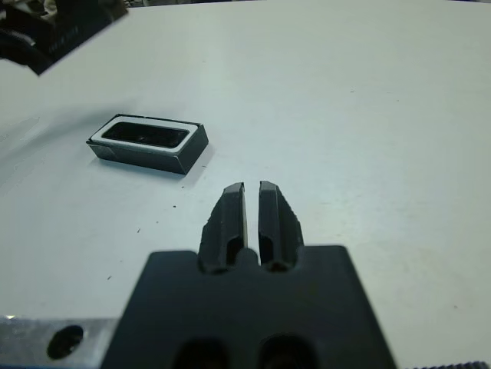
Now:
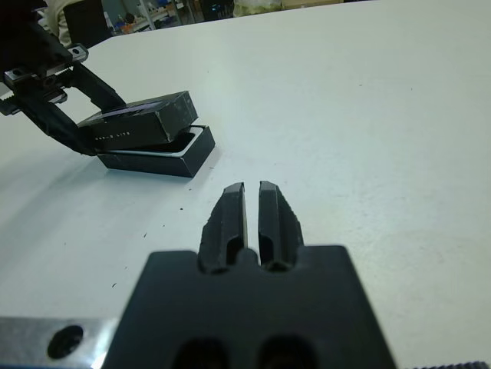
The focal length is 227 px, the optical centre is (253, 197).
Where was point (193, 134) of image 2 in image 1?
[188, 131]
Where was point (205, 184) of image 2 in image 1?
[198, 182]
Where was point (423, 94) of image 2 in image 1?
[410, 104]
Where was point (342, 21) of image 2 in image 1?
[340, 17]
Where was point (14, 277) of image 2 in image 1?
[8, 267]
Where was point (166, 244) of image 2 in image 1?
[160, 241]
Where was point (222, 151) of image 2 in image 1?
[214, 150]
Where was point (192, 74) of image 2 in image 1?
[187, 61]
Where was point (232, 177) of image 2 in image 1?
[225, 176]
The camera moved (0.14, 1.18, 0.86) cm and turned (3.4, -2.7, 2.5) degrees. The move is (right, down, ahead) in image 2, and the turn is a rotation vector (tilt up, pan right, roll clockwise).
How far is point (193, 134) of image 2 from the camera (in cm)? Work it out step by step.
Same point in image 1: (188, 131)
Lens distortion: small
With the camera's turn undone = (188, 131) rotated by (-3.4, 2.7, -2.5) degrees = (198, 149)
Disparity in y = 149 − 134 = 15 px
Pixels from centre = 149 − 197 = -48 px
Depth = (focal length × move down − pixels from centre × move ahead) / disparity = (227 × 1.18 − (-48) × 0.86) / 15 = (267.86 − (-41.28)) / 15 = 309.14 / 15 = 20.6 cm
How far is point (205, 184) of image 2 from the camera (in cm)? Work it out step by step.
Same point in image 1: (198, 182)
Lens distortion: small
With the camera's turn undone = (198, 182) rotated by (-3.4, 2.7, -2.5) degrees = (209, 198)
Disparity in y = 198 − 184 = 14 px
Pixels from centre = 198 − 197 = 1 px
Depth = (focal length × move down − pixels from centre × move ahead) / disparity = (227 × 1.18 − 1 × 0.86) / 14 = (267.86 − 0.86) / 14 = 267 / 14 = 19.1 cm
